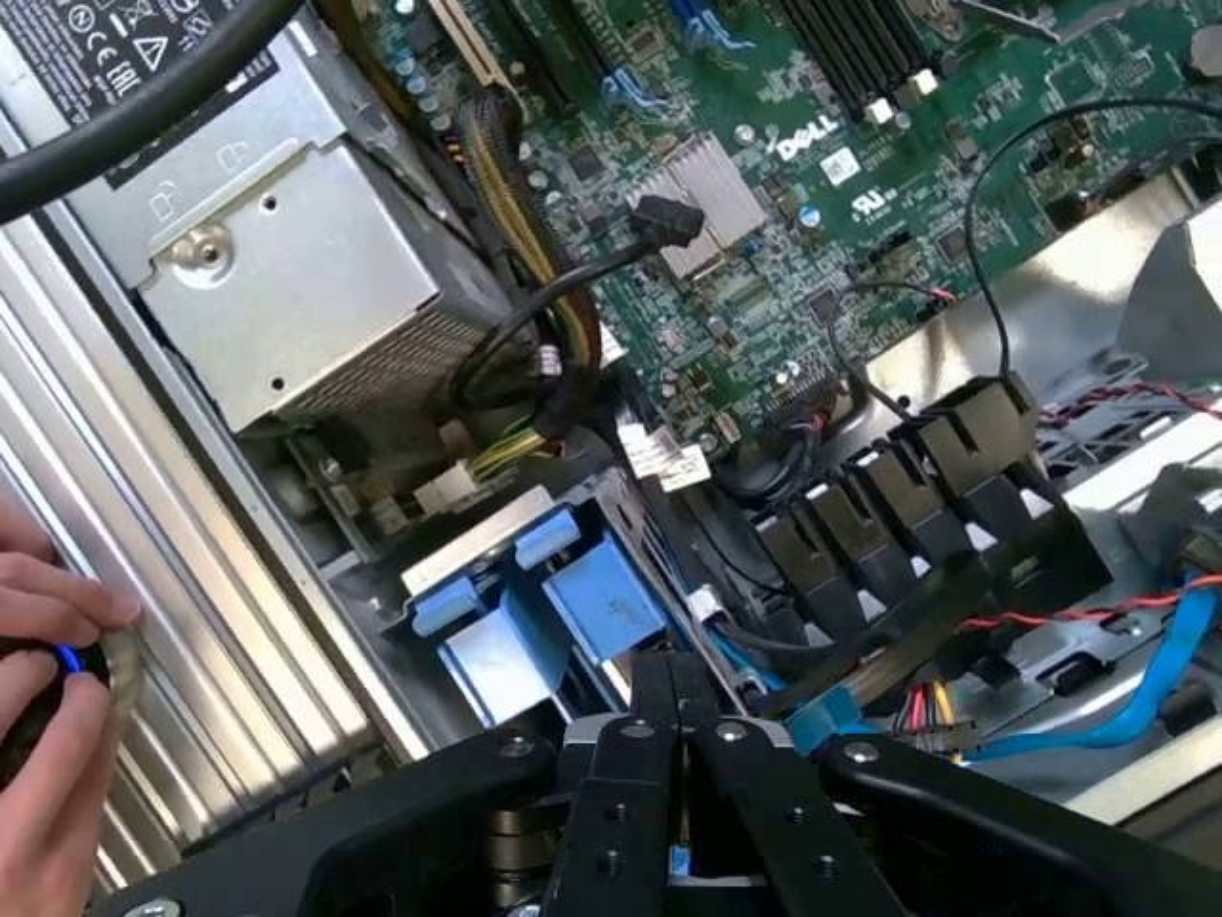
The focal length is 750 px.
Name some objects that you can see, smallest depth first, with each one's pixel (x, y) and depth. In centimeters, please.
1. silver power supply: [293, 245]; 17.8 cm
2. blue drive bracket: [558, 532]; 18.6 cm
3. blue drive bracket: [457, 598]; 18.7 cm
4. blue drive bracket: [600, 597]; 19.2 cm
5. blue flat cable: [1194, 614]; 19.2 cm
6. blue drive bracket: [512, 660]; 19.4 cm
7. black cable connector: [665, 222]; 26.1 cm
8. black memory slot: [900, 25]; 30.3 cm
9. black memory slot: [888, 52]; 30.5 cm
10. black memory slot: [583, 42]; 30.5 cm
11. black memory slot: [856, 52]; 30.6 cm
12. black memory slot: [543, 73]; 30.7 cm
13. black memory slot: [841, 77]; 30.8 cm
14. green motherboard: [722, 346]; 32.3 cm

